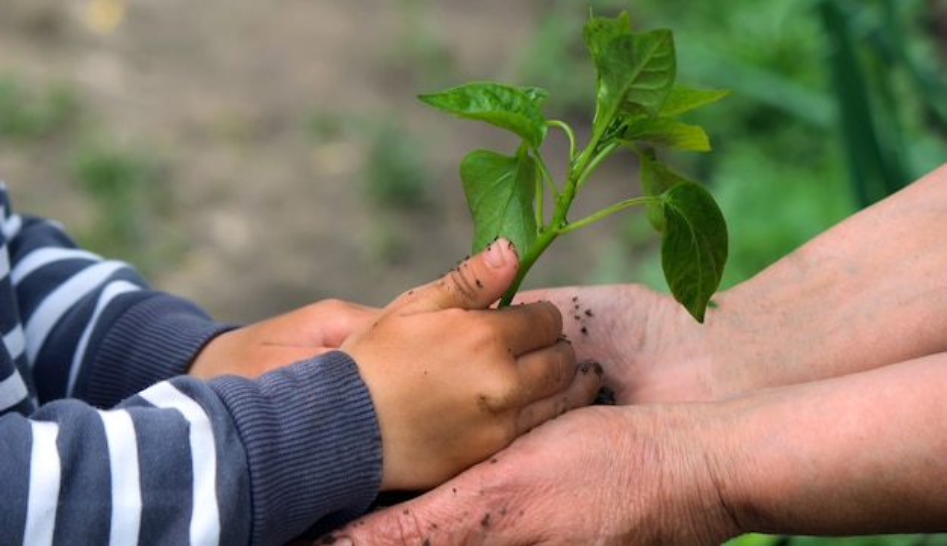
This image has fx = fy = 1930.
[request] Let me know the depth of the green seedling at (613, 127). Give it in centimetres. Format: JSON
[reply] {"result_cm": 76.3}
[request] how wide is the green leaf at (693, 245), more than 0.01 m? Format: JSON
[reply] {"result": true}
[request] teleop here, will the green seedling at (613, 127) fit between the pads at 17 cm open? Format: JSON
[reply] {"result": true}
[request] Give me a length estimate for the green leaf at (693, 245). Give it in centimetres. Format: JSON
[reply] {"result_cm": 5.3}
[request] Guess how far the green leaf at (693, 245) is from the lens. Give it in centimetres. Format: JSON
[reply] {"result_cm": 73.6}
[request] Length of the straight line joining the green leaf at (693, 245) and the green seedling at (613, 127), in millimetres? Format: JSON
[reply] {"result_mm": 61}
